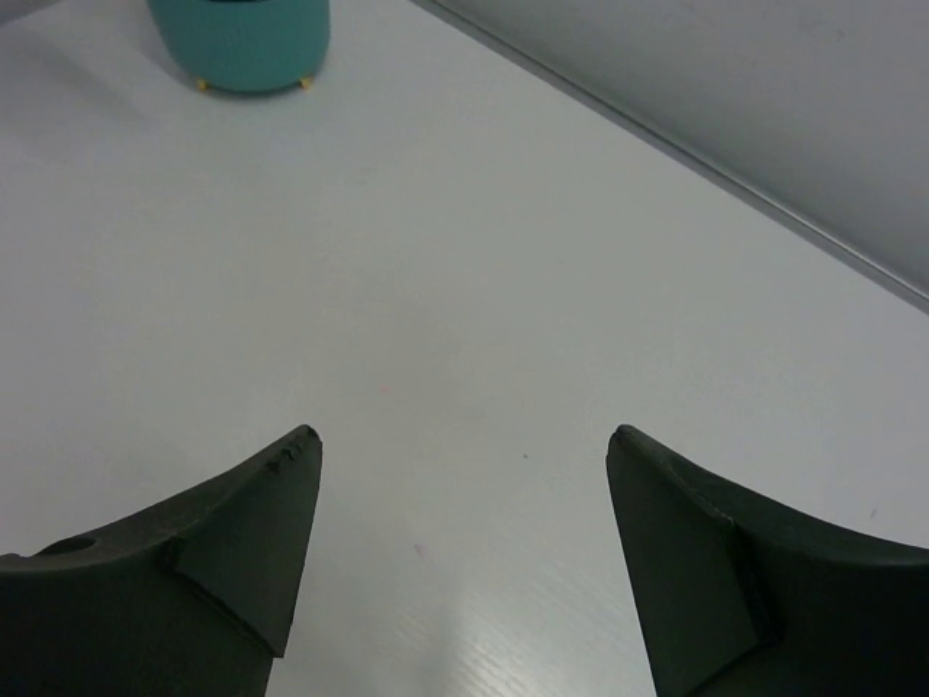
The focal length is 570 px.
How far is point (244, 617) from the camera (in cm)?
9.7
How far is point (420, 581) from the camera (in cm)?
33.6
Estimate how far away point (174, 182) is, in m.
0.451
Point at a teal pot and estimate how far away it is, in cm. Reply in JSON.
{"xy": [237, 44], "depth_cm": 45.4}
